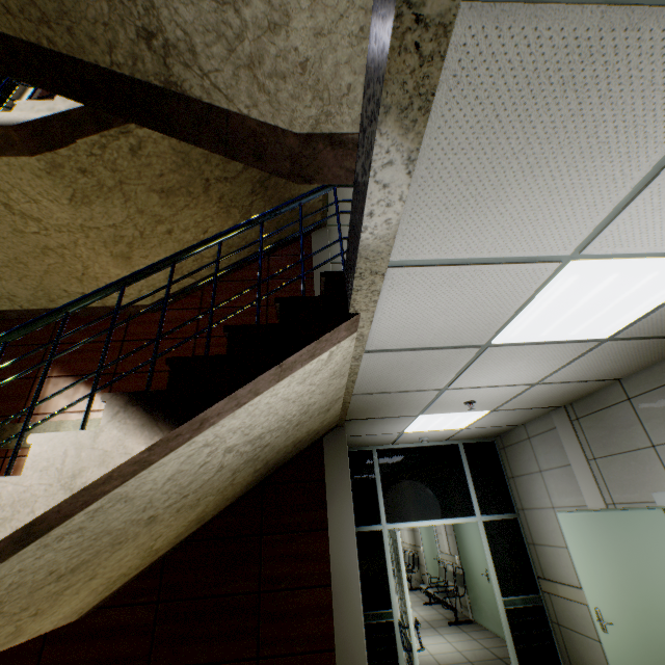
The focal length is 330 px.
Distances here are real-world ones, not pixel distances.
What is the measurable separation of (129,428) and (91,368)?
377 centimetres

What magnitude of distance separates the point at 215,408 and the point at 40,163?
2.97 m

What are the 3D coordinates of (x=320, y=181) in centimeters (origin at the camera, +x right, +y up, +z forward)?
(-5, 67, 148)

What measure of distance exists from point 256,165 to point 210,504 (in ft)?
9.48

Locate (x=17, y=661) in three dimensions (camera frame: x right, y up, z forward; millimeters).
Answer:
(-2916, -3041, 3074)

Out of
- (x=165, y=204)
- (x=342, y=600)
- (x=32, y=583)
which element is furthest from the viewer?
(x=165, y=204)

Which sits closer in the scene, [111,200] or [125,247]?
[111,200]

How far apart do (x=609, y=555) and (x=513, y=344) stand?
3062 millimetres

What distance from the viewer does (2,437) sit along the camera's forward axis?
13.1ft

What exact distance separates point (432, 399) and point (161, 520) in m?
2.84

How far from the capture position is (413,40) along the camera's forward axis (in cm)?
81

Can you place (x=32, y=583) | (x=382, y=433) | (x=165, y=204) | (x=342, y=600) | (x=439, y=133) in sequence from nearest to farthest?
(x=439, y=133)
(x=32, y=583)
(x=342, y=600)
(x=165, y=204)
(x=382, y=433)

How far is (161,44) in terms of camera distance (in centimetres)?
125

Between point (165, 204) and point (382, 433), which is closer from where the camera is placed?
point (165, 204)

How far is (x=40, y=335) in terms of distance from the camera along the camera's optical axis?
185 inches

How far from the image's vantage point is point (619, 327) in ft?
8.21

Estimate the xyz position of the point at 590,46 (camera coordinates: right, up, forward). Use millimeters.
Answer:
(719, 797, 926)

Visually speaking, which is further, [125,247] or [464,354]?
[125,247]

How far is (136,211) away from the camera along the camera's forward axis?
370cm

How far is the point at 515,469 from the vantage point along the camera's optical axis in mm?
5625

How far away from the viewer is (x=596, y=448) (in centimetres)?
400

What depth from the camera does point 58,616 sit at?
104 inches

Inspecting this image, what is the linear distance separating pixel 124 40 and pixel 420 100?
1.24m
